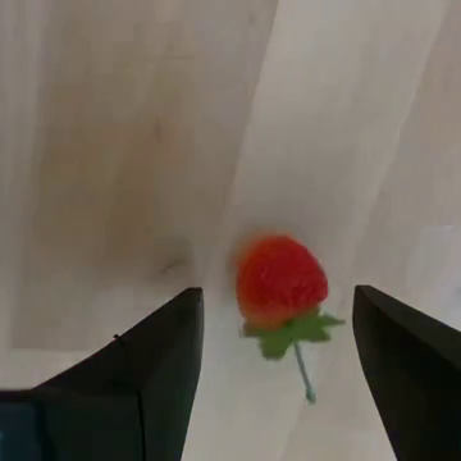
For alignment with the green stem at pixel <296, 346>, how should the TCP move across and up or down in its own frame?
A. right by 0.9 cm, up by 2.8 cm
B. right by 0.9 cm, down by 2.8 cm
B.
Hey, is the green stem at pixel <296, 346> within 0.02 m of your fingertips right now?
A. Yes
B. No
B.
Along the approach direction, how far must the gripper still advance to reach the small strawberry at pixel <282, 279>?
0.7 cm
